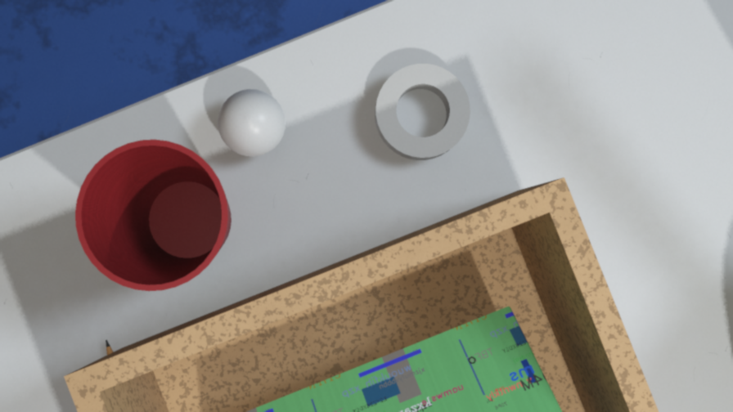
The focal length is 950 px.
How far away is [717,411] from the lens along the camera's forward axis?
58.1cm

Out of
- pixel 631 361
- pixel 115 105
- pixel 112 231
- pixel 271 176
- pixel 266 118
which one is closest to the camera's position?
pixel 631 361

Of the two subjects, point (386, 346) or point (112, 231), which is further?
point (386, 346)

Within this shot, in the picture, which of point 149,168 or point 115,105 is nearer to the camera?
point 149,168

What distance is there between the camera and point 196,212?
0.57 metres

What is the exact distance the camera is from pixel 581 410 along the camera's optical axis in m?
0.57

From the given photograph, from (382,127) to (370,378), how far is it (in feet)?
0.49

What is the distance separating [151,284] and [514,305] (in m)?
0.23

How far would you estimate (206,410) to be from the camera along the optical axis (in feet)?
1.87

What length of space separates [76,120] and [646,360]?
0.83 metres

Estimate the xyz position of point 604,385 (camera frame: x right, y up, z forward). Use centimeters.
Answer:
(12.4, -9.3, 49.1)

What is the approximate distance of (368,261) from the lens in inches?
18.04

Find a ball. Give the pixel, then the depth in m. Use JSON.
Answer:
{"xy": [251, 123], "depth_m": 0.539}

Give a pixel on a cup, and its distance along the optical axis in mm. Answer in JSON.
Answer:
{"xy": [151, 215], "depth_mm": 571}

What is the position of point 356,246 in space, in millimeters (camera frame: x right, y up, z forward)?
(-6, -25, 578)

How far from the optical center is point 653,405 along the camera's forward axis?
0.46 metres

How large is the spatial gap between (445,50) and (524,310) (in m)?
0.17

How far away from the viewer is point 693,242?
1.916 feet

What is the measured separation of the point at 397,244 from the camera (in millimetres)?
459
